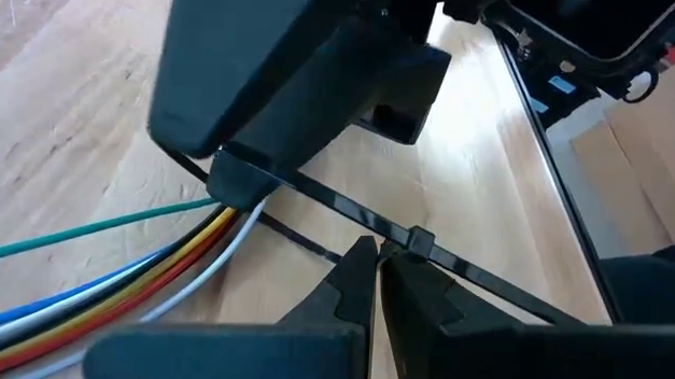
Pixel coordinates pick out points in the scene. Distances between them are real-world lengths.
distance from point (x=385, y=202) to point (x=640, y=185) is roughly 240.2 centimetres
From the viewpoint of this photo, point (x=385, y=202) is 17.2 centimetres away.
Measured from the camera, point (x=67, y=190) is 10.8 centimetres away.
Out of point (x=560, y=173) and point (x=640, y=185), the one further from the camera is point (x=640, y=185).
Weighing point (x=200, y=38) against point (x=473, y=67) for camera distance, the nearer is point (x=200, y=38).
